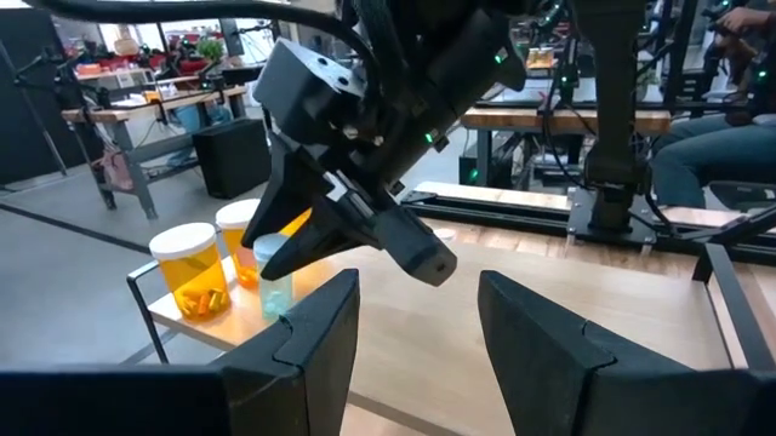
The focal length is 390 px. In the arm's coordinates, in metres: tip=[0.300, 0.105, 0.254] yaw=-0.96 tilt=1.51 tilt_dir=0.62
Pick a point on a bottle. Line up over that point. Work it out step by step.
Bottle: at (275, 291)
Where the gripper would land: below the image
Offset right in the image ~ -0.105 m
Offset up in the image ~ 0.154 m
Image right, in the arm's axes = (cos(yaw), sin(yaw)) = (cos(-0.96), sin(-0.96)) = (0.574, -0.819)
Image up, in the arm's axes = (-sin(yaw), cos(yaw)) = (0.819, 0.574)
Move = offset right * image right + offset up * image up = -0.105 * (0.574, -0.819) + 0.154 * (0.819, 0.574) = (0.066, 0.174) m
Goal = tip + move = (0.300, 0.105) + (0.066, 0.174) = (0.366, 0.279) m
Distance to move = sqrt(0.066**2 + 0.174**2) = 0.186 m
Lined up already (within 0.02 m)? 0.186 >= 0.02, so no
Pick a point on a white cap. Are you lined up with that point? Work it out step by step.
White cap: at (178, 242)
Where the gripper would land: below the image
Offset right in the image ~ -0.167 m
Offset up in the image ~ 0.156 m
Image right, in the arm's axes = (cos(yaw), sin(yaw)) = (cos(-0.96), sin(-0.96)) = (0.574, -0.819)
Image up, in the arm's axes = (-sin(yaw), cos(yaw)) = (0.819, 0.574)
Move = offset right * image right + offset up * image up = -0.167 * (0.574, -0.819) + 0.156 * (0.819, 0.574) = (0.032, 0.226) m
Goal = tip + move = (0.300, 0.105) + (0.032, 0.226) = (0.332, 0.331) m
Distance to move = sqrt(0.032**2 + 0.226**2) = 0.228 m
Lined up (within 0.02 m)? 0.228 >= 0.02, so no
